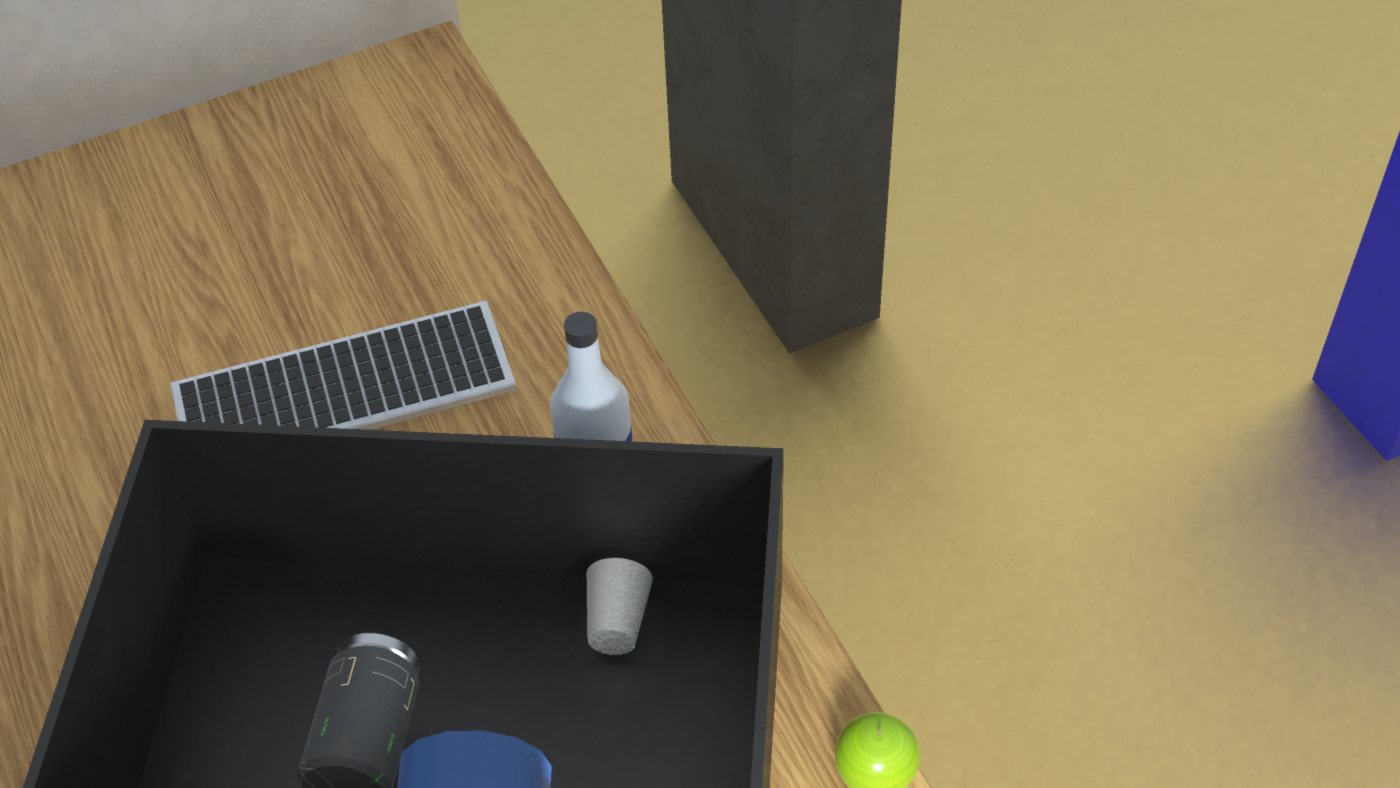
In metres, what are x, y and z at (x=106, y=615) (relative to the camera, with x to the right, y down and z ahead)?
(-0.526, 0.196, 1.680)

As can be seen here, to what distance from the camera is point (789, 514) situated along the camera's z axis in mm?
2897

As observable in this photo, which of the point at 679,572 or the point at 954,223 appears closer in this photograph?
the point at 679,572

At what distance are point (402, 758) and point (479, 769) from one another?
60mm

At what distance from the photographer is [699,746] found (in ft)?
5.869

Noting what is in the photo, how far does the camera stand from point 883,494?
2915 millimetres

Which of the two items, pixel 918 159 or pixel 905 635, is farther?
pixel 918 159

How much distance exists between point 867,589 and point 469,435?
117.7 cm

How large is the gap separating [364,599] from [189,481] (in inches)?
8.28

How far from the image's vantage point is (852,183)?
2.853 meters

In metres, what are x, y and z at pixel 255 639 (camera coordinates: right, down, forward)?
(-0.440, 0.243, 1.877)

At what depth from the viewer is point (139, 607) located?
1.760m

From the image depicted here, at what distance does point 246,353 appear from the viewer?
2.116 m

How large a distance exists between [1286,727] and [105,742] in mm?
1661

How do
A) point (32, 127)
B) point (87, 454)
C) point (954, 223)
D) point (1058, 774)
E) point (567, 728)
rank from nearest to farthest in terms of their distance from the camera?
point (567, 728) < point (87, 454) < point (32, 127) < point (1058, 774) < point (954, 223)

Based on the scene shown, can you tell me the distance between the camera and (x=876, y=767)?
1703 mm

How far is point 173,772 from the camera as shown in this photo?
178.7cm
